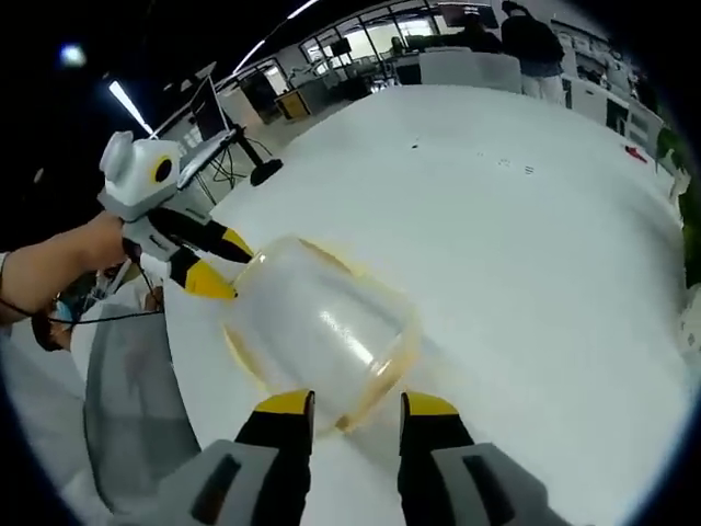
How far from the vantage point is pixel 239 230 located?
0.433 metres

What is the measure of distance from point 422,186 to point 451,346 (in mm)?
226

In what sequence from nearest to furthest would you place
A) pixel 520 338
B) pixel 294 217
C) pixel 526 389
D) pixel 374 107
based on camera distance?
pixel 526 389 < pixel 520 338 < pixel 294 217 < pixel 374 107

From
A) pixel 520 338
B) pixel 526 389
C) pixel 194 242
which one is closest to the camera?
pixel 526 389

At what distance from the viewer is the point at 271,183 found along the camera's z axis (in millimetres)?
505

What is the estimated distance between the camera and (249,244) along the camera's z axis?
0.384 metres

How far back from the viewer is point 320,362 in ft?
0.710

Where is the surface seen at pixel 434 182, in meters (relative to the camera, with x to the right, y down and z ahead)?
(0.118, -0.141, 0.297)

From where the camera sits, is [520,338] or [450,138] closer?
[520,338]

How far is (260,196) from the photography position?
48.7cm

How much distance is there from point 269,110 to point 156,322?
532.8 centimetres

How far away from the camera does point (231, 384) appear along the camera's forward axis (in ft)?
0.784

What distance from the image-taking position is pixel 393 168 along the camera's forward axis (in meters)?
0.350

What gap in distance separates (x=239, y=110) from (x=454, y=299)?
5.675 metres

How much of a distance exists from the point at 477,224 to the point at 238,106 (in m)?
5.633

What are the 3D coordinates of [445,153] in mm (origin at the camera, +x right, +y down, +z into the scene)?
(158, -214, 327)

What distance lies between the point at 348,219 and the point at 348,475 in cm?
30.4

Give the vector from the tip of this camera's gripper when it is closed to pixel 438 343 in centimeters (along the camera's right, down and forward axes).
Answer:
(6.4, 0.0, 5.8)

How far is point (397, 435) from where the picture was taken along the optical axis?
6.12 inches

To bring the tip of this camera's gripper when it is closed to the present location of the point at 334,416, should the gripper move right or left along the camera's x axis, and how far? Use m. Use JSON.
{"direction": "left", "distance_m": 0.027}

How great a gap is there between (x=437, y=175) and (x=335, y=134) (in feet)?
1.274

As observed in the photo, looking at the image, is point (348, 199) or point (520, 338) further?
point (348, 199)

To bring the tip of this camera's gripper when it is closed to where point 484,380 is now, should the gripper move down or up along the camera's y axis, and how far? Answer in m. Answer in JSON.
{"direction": "down", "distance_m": 0.027}

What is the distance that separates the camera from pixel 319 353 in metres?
0.222

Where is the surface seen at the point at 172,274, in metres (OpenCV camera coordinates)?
(-0.156, -0.005, 0.156)

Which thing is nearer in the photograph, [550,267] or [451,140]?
[550,267]

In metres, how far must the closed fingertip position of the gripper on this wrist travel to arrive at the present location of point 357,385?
0.074
